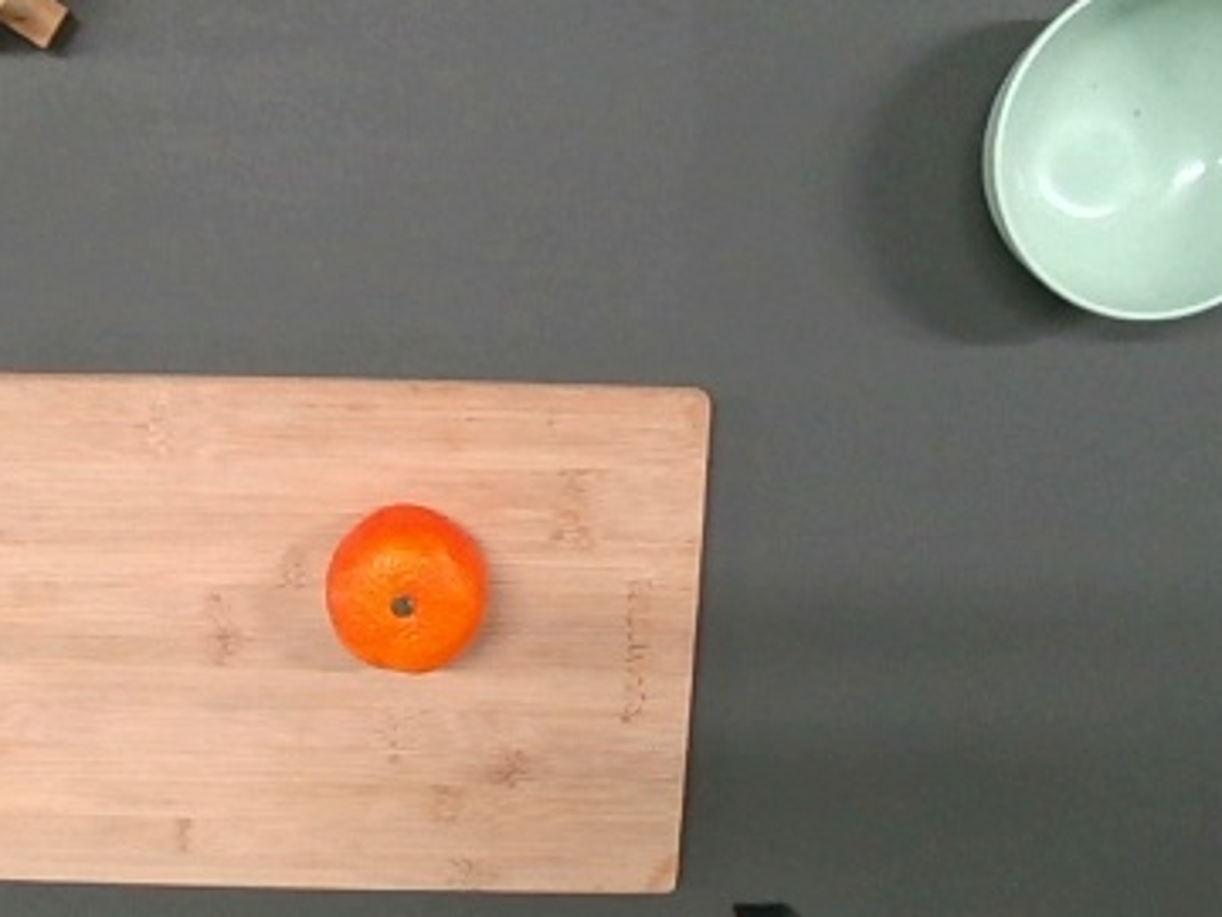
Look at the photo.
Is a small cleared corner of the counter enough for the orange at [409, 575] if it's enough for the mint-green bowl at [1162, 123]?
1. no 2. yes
2
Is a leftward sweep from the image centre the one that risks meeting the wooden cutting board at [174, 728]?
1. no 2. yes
2
